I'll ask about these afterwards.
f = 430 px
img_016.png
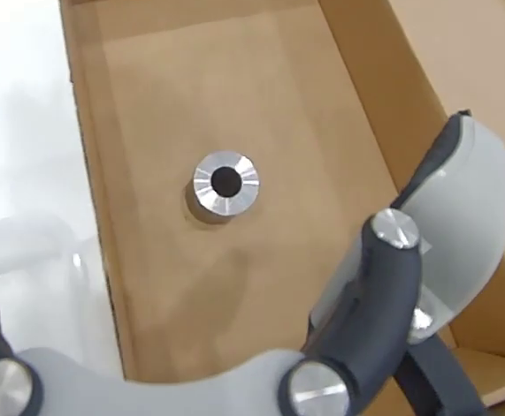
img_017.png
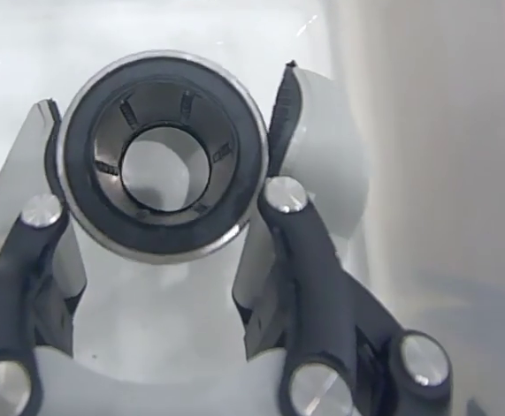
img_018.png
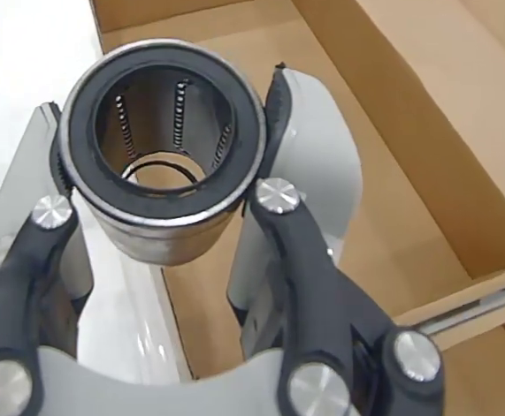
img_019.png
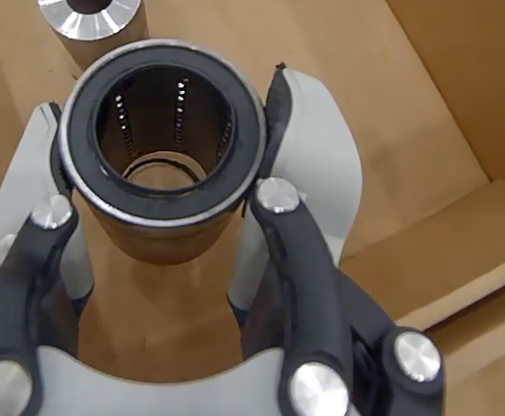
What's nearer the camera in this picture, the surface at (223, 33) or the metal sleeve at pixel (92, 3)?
metal sleeve at pixel (92, 3)
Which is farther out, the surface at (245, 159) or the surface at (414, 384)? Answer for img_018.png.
surface at (245, 159)
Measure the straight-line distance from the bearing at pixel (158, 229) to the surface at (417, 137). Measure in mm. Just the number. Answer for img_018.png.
272
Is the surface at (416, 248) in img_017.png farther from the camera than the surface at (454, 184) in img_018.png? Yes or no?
no
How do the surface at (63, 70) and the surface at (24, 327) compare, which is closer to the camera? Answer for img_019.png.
surface at (24, 327)
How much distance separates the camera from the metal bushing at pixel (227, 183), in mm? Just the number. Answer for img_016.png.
253
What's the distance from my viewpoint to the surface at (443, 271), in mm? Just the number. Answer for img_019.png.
148
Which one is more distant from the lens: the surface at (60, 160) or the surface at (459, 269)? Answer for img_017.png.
surface at (459, 269)
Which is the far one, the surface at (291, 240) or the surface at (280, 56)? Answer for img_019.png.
surface at (280, 56)
